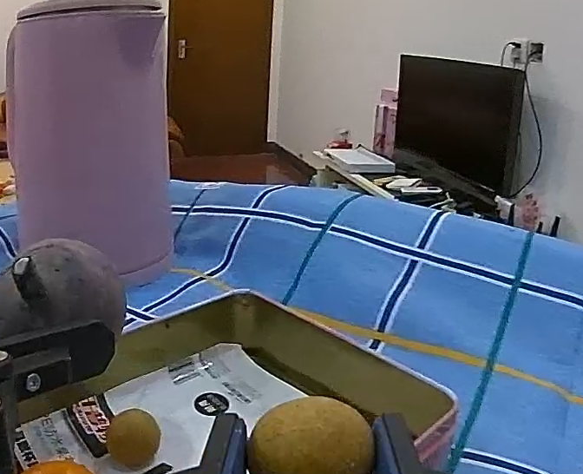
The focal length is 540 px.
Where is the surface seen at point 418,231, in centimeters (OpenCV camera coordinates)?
(9.9, -0.5, 40.9)

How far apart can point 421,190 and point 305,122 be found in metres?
1.96

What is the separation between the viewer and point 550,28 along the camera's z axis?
1.56 metres

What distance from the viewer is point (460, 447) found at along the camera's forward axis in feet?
0.81

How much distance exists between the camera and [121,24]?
345 millimetres

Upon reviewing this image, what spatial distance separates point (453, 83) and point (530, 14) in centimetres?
41.1

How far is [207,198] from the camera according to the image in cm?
51.3

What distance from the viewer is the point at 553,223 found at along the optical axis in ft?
4.99

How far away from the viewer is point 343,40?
3117mm

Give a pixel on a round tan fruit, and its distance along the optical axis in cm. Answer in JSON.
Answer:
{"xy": [312, 452], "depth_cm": 10.3}

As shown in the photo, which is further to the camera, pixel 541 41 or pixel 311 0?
pixel 311 0

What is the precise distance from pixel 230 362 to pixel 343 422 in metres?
0.21

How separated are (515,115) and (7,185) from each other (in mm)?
1796

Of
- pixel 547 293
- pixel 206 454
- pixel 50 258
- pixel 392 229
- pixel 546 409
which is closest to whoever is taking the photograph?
pixel 206 454

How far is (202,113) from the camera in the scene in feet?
14.20

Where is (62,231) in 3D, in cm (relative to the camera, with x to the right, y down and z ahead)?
(-17.5, -0.7, 38.2)

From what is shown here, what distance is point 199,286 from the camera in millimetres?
409

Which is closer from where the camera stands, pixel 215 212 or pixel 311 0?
pixel 215 212
